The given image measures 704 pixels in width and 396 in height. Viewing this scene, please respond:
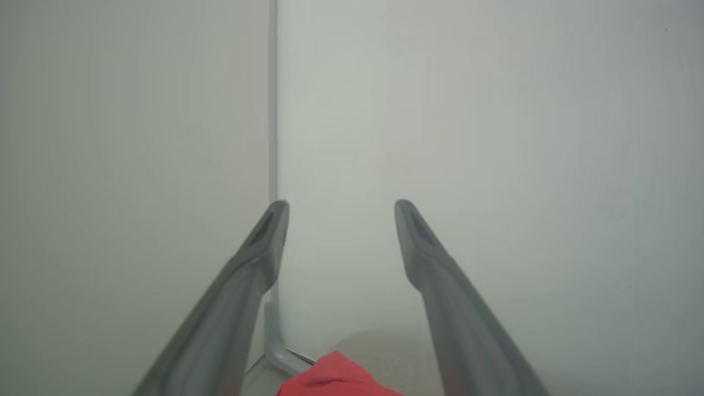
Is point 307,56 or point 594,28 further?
point 307,56

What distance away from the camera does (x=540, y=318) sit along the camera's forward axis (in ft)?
1.691

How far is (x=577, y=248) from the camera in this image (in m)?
0.474

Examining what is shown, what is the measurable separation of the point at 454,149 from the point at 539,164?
0.153m

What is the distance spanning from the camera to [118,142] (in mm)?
411

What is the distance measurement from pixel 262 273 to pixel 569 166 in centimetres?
57.2

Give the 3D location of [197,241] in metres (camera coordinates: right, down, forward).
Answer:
(-0.314, 0.104, 0.552)

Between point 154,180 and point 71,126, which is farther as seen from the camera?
point 154,180

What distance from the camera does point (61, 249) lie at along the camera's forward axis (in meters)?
0.354

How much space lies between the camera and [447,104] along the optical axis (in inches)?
21.59

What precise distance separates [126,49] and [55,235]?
29.5 centimetres

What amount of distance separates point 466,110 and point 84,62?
24.56 inches

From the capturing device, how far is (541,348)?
0.520 meters

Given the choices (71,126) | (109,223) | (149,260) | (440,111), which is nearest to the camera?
(71,126)

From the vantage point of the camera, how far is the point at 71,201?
1.164 ft

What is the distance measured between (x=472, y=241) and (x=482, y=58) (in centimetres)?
36.4

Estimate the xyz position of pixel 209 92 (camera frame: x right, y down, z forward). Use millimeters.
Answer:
(-295, -209, 563)

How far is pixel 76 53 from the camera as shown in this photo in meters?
0.340

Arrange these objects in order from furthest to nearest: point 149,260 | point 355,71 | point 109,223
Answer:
point 355,71, point 149,260, point 109,223

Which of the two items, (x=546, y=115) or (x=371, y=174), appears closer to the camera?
(x=546, y=115)

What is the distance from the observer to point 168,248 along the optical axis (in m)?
0.498

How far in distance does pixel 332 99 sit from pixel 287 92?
5.77 inches

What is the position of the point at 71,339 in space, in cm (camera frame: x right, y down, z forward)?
(-40.9, 21.9, 37.2)
